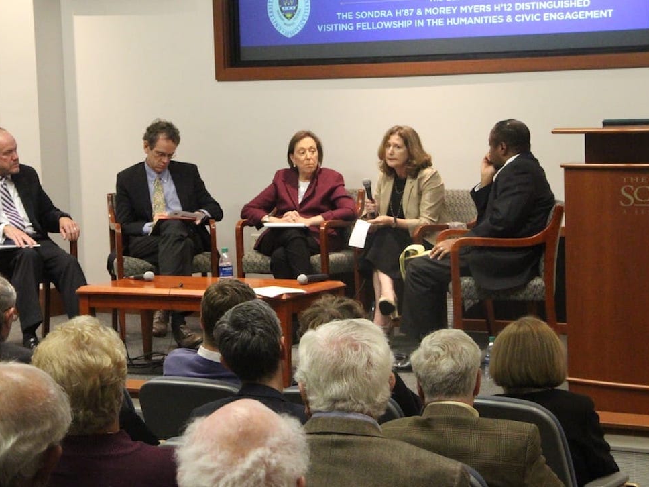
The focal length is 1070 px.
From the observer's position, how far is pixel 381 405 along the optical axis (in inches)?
85.1

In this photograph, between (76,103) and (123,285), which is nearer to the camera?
(123,285)

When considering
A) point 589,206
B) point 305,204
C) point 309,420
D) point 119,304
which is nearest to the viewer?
point 309,420

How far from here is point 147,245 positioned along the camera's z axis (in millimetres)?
6249

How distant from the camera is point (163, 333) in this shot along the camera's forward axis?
250 inches

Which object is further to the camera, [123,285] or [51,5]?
[51,5]

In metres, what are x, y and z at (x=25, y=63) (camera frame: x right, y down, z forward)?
(-1.95, -1.17, 6.99)

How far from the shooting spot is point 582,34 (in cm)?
615

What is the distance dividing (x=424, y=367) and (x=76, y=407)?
78cm

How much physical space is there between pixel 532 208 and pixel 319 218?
4.57ft

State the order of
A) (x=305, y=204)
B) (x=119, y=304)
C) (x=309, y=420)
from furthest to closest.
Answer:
(x=305, y=204), (x=119, y=304), (x=309, y=420)

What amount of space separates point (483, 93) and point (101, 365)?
14.9 feet

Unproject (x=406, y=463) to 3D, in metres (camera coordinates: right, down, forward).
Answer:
(0.15, 0.40, 1.96)

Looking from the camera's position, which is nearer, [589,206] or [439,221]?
[589,206]

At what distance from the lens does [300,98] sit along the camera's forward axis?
6848 millimetres

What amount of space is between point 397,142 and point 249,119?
127 cm

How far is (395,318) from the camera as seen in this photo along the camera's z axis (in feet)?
20.0

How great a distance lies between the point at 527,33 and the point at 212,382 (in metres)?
3.92

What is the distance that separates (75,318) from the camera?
2.64 m

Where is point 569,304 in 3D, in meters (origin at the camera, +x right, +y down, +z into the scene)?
(0.90, 0.22, 3.94)

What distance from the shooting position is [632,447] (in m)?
3.71

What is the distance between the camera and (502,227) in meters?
5.25

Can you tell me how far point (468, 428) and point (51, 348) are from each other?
35.8 inches
